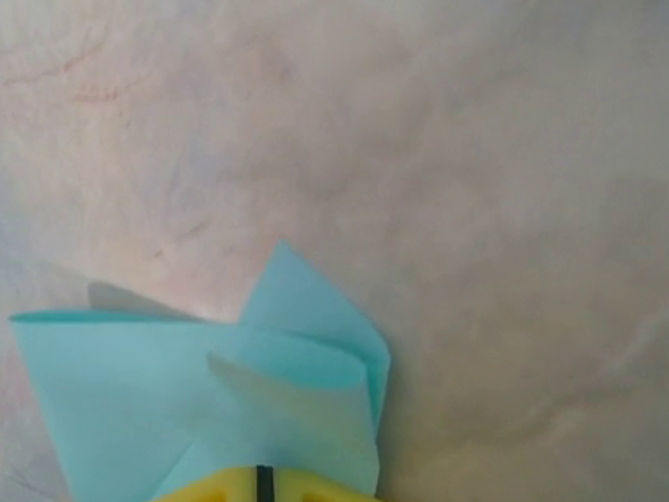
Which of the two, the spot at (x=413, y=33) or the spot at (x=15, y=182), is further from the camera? The spot at (x=15, y=182).
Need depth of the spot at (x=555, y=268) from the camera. Approximately 62 mm.
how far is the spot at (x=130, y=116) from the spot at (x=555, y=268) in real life Approximately 59 mm.
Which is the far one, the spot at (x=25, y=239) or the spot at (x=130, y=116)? The spot at (x=25, y=239).
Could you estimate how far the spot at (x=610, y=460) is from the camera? Approximately 64 mm.
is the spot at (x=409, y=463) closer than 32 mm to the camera No.
